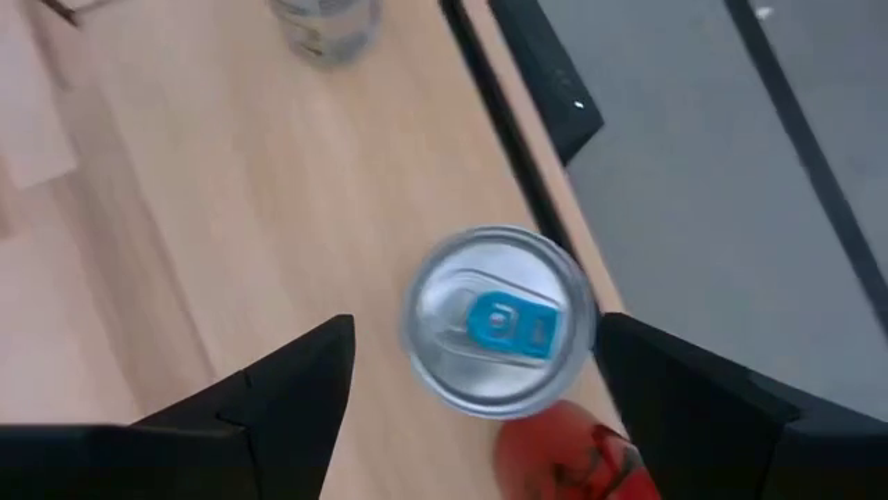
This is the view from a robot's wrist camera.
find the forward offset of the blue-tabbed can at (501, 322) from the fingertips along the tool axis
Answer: 1.2 cm
